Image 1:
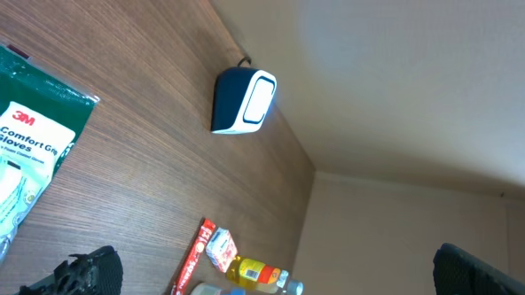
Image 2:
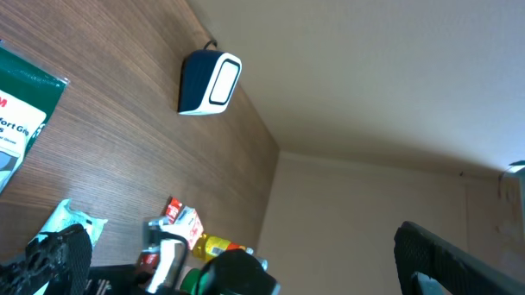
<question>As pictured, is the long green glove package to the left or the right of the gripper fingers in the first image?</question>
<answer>left</answer>
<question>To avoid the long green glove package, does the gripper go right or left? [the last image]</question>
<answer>right</answer>
